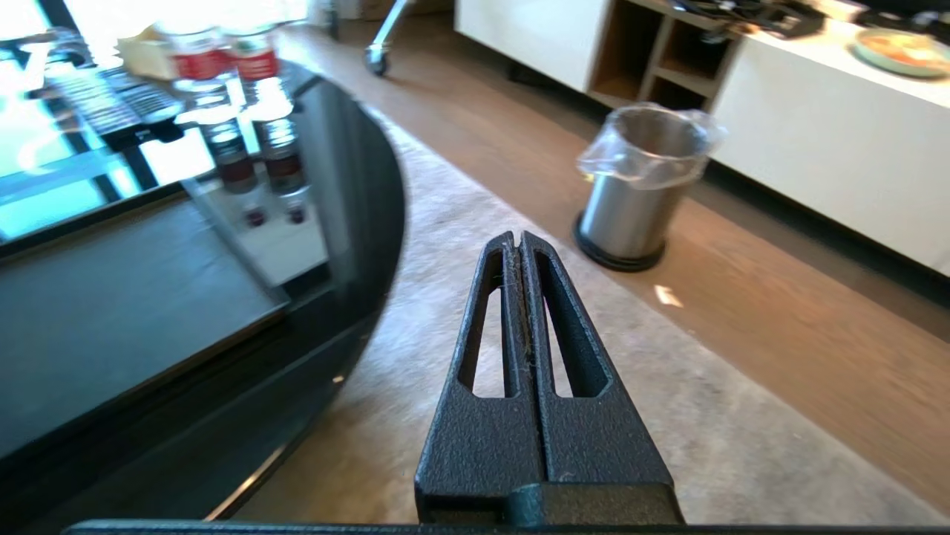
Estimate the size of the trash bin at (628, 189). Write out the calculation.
Real size ≈ 36.2 cm
Opposite edges: (593, 259), (669, 110)
Size in the image = sqrt((669 - 593)^2 + (259 - 110)^2) = 167 px
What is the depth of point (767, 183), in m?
1.210
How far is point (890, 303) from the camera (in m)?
1.112
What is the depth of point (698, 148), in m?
0.982
